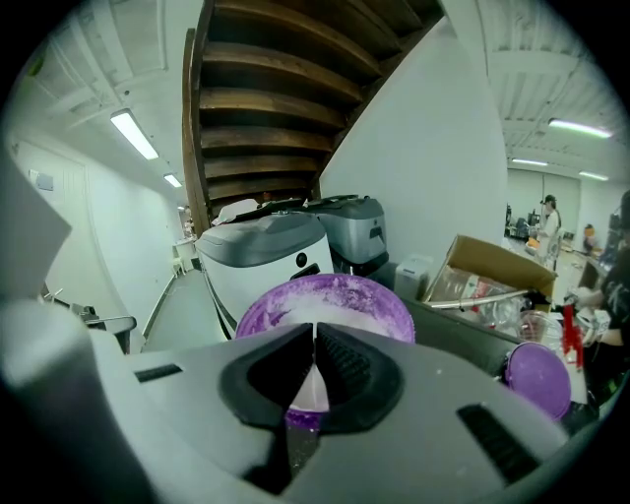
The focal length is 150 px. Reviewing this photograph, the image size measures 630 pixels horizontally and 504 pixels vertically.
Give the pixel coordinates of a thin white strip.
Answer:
(310,384)

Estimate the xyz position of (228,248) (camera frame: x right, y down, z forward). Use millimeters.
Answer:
(-258, 0, 411)

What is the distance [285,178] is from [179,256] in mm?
3826

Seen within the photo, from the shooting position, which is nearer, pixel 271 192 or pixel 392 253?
pixel 392 253

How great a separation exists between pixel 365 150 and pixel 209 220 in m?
1.62

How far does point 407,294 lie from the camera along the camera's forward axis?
2.633 feet

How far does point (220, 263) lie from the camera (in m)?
0.41

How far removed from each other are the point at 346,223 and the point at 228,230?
2.155 feet

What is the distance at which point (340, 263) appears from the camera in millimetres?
999

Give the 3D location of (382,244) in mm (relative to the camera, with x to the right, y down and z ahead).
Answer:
(520, -31, 1075)

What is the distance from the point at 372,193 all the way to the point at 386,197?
0.14m

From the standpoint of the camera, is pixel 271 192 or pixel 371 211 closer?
pixel 371 211

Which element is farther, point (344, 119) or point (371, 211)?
point (344, 119)

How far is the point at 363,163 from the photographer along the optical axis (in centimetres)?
119.7

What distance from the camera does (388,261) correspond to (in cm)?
118.1

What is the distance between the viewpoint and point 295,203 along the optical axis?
552 millimetres

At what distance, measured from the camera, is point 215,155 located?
91.3 centimetres

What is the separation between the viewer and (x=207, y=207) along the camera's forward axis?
1233 millimetres
